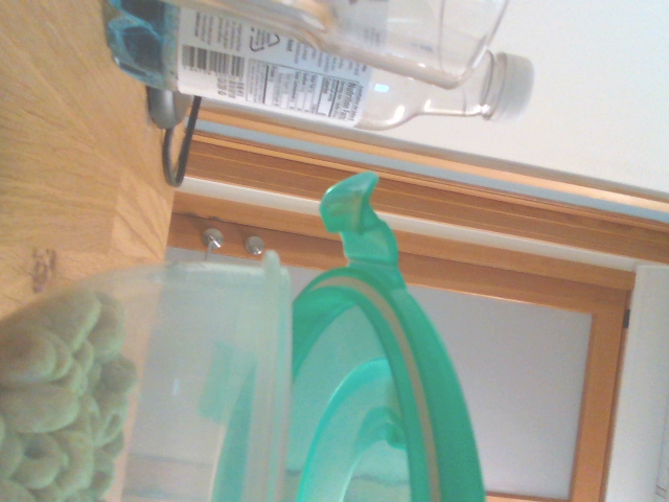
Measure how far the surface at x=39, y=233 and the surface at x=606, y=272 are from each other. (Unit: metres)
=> approx 2.089 m
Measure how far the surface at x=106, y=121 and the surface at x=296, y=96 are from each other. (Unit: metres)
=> approx 0.090 m
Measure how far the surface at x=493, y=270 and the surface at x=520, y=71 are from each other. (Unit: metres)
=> approx 1.767 m
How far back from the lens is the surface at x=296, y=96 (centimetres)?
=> Roughly 28.7 cm.
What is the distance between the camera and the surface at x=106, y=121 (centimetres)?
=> Maybe 29.7 cm.
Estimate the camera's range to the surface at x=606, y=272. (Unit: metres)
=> It's 2.070 m away.
